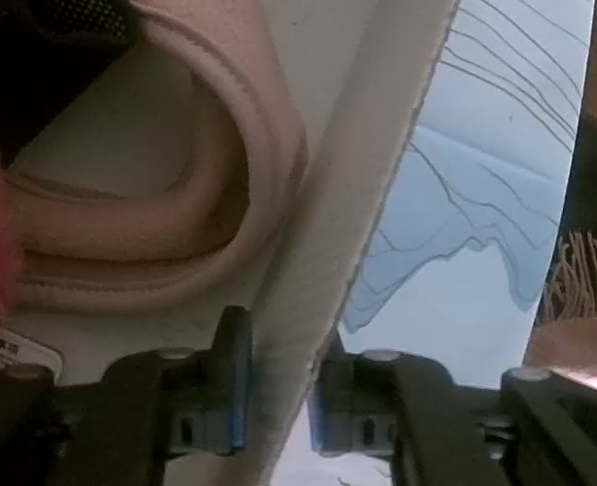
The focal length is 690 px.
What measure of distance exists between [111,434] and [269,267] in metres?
0.138

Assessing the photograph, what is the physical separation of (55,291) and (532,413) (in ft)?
0.509

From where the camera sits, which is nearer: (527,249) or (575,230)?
(527,249)

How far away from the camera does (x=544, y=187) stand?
0.865 feet

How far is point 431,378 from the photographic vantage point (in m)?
0.094

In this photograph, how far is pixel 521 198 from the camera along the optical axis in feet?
0.854

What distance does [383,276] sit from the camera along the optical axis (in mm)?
242

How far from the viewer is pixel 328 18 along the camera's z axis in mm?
255

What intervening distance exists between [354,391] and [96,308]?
11.9 centimetres

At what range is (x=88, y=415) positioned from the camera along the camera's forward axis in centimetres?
8.0

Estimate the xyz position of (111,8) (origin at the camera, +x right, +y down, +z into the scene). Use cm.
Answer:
(-4.8, -5.9, 16.4)

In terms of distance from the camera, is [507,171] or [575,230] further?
[575,230]

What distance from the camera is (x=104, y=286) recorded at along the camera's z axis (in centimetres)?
19.8

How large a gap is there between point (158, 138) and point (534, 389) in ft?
0.569

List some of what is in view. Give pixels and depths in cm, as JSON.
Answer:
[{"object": "red box", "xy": [425, 50], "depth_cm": 14.4}]

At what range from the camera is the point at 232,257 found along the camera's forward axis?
0.189 metres

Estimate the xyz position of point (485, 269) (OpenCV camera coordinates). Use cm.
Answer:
(7.0, 1.1, 25.1)
